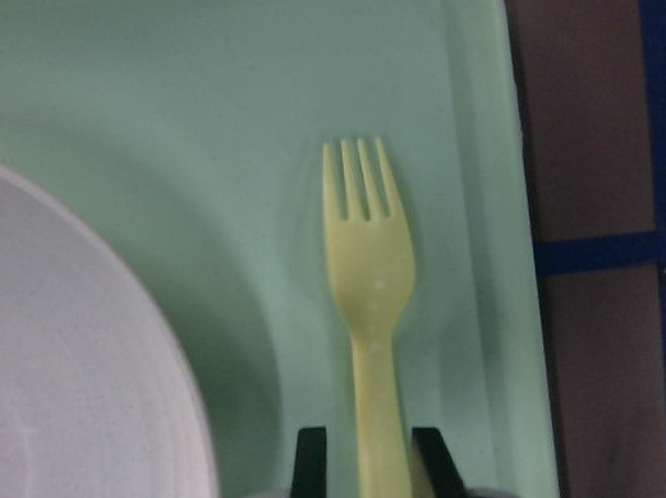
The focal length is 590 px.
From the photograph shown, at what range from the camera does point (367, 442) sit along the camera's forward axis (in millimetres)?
171

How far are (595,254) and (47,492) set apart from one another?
0.582 ft

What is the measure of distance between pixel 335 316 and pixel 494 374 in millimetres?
50

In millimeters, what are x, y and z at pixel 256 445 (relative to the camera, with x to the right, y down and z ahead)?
(-23, 60, 180)

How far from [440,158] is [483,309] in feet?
0.152

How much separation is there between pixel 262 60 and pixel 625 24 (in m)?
0.105

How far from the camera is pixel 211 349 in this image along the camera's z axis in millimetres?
179

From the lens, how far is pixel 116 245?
17.7 cm

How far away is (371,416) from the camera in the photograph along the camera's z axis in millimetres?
172

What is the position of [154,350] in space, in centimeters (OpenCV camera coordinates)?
(-4.9, 2.8, 16.3)

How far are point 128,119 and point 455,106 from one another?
0.096 meters

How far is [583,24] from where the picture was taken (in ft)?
0.565

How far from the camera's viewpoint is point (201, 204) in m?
0.176

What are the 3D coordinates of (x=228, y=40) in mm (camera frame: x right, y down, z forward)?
(-31, -61, 174)

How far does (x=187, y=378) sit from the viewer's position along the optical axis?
0.154m

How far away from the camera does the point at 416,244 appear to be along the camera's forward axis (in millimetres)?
176

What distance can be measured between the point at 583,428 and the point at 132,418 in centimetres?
13.5

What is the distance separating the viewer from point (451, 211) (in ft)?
0.575
